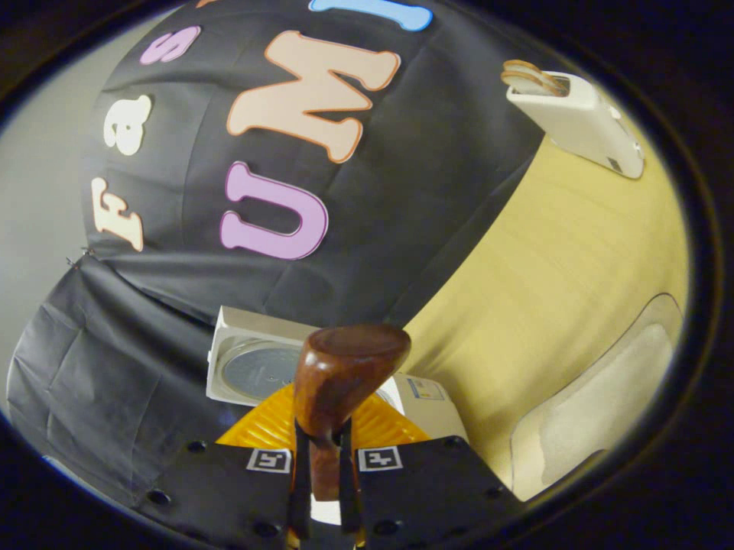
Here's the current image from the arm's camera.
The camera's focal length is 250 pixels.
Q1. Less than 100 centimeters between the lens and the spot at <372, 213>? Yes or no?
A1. Yes

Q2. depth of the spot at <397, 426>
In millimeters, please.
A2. 90

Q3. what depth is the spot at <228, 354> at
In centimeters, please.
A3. 27.7

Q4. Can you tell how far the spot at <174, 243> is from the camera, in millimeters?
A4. 575

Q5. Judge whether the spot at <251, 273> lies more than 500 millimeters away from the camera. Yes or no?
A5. Yes

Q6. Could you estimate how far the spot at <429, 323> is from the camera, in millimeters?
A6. 560

